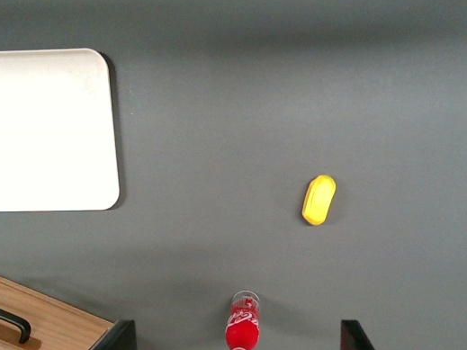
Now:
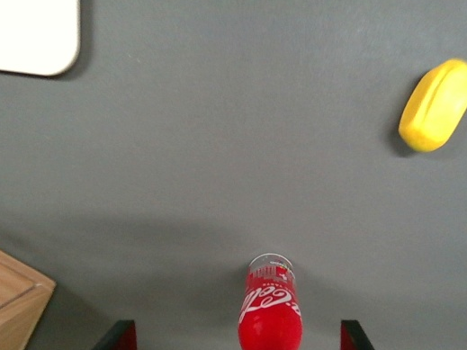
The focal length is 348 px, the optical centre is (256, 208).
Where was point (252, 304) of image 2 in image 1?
[231, 322]
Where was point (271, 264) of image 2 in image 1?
[242, 298]
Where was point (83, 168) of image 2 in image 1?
[127, 256]
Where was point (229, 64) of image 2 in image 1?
[203, 189]
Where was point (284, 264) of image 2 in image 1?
[251, 297]
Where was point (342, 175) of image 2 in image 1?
[276, 240]
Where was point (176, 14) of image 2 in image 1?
[171, 167]
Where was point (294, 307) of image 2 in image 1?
[253, 320]
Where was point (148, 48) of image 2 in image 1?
[157, 186]
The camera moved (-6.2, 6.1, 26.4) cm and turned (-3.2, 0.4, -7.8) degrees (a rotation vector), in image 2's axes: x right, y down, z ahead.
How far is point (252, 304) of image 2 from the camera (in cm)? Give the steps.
Match in image 1: (231, 322)
Lens distortion: small
Corrected for the turn = (231, 322) rotated by (3.2, -0.4, 7.8) degrees = (215, 296)
Shift in x = 215 - 252 = -37 px
Pixels from centre = 215 - 256 = -41 px
Depth = (focal length * move right - pixels from centre * move ahead) / shift = (348 * (-6.2) - (-41) * 26.4) / (-37) = (-2157.6 - (-1082.4)) / (-37) = -1075.2 / (-37) = 29.1 cm
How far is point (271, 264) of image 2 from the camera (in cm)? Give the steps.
Match in image 1: (242, 298)
Lens distortion: small
Corrected for the turn = (242, 298) rotated by (3.2, -0.4, 7.8) degrees = (229, 275)
Shift in x = 229 - 271 = -42 px
Pixels from centre = 229 - 256 = -27 px
Depth = (focal length * move right - pixels from centre * move ahead) / shift = (348 * (-6.2) - (-27) * 26.4) / (-42) = (-2157.6 - (-712.8)) / (-42) = -1444.8 / (-42) = 34.4 cm
